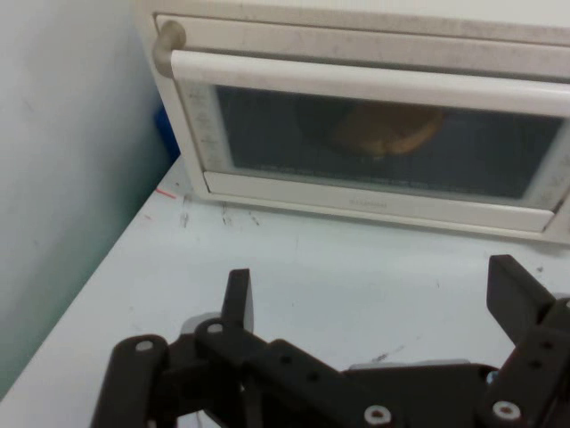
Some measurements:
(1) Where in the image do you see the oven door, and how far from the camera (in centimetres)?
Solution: column 374, row 143, 57.0 centimetres
